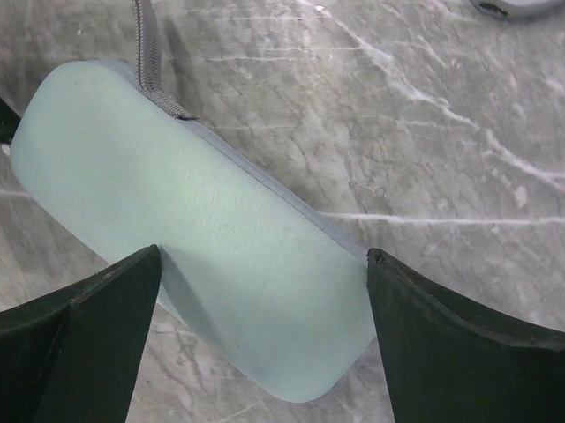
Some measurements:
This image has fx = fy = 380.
### What is the depth value of the point at (405, 63)?
17.8cm

### What is the depth value of the point at (521, 236)?
17.8cm

### What is the depth value of the point at (529, 181)?
17.4cm

### What is the depth value of the point at (536, 209)?
17.5cm

### What is the depth value of the point at (471, 321)?
8.0cm

### What is the depth value of the point at (429, 107)?
17.8cm

### Between the point at (536, 209) and the point at (521, 236), how far is it?
1.4cm

